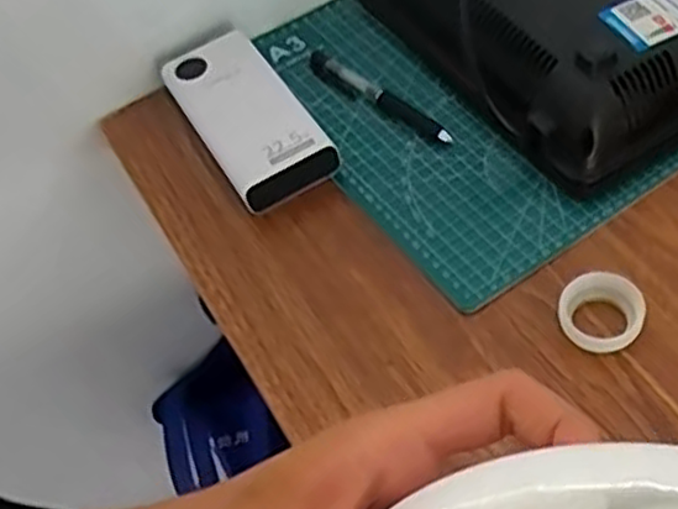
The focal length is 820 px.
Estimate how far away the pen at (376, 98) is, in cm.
56.5
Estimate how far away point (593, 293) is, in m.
0.440
